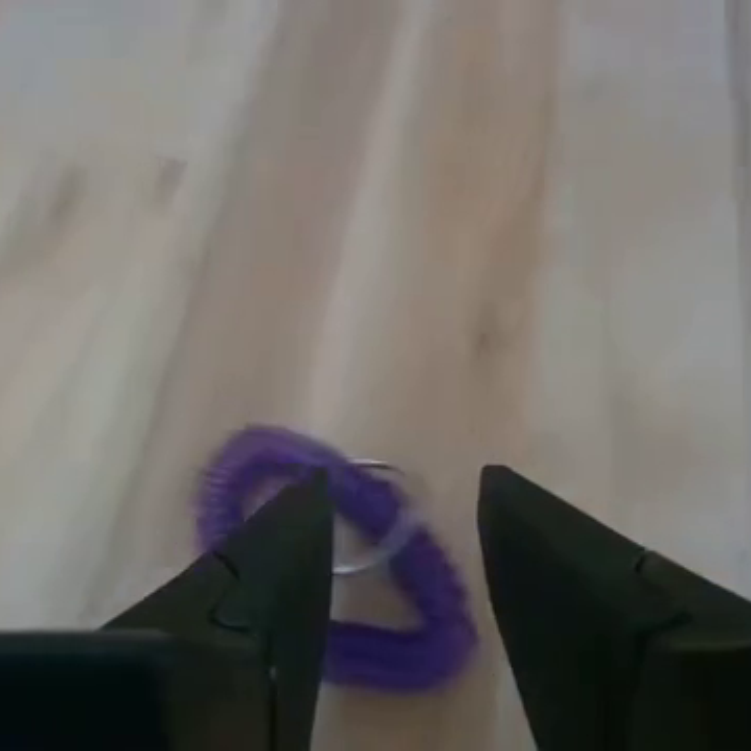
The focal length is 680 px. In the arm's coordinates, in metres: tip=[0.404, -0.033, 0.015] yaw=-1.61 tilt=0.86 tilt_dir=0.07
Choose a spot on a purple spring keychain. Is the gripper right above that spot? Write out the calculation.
Purple spring keychain: pixel (378, 658)
Where the gripper would land: (417, 535)
Error right in the image ≈ -0.007 m
Error up in the image ≈ -0.021 m
Image right, in the arm's axes = (cos(yaw), sin(yaw)) = (cos(-1.61), sin(-1.61)) = (-0.039, -0.999)
Image up, in the arm's axes = (-sin(yaw), cos(yaw)) = (0.999, -0.039)
Move = error right × image right + error up × image up = -0.007 × (-0.039, -0.999) + (-0.021) × (0.999, -0.039) = (-0.021, 0.008) m
New position = tip + move = (0.404, -0.033) + (-0.021, 0.008) = (0.383, -0.025) m
Length of the move = √((-0.021)² + 0.008²) = 0.022 m
Lined up (within 0.02 m)? 0.022 ≥ 0.02, so no
